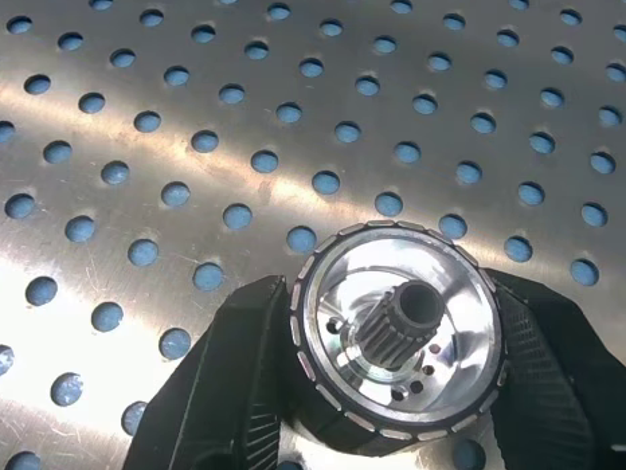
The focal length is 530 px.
Prompt: Who is nearer to the camera, pixel x=429, y=192 or the metal rollers at x=396, y=332?
Response: metal rollers at x=396, y=332

Prompt: Tell me the distance from the viewpoint to pixel x=400, y=97. [millimeters] Digits only.
Response: 150

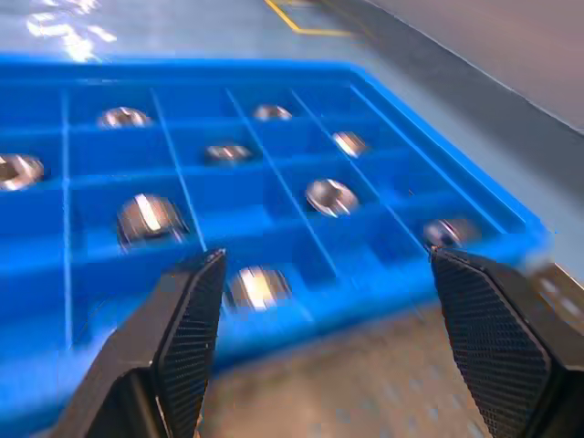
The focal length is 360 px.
Prompt: Who is nearer to the camera, pixel x=370, y=124 or pixel x=71, y=154?
Response: pixel x=71, y=154

Prompt: Tell me the distance from the viewpoint to the blue tray at x=301, y=265. [millimeters] Digits only.
Response: 215

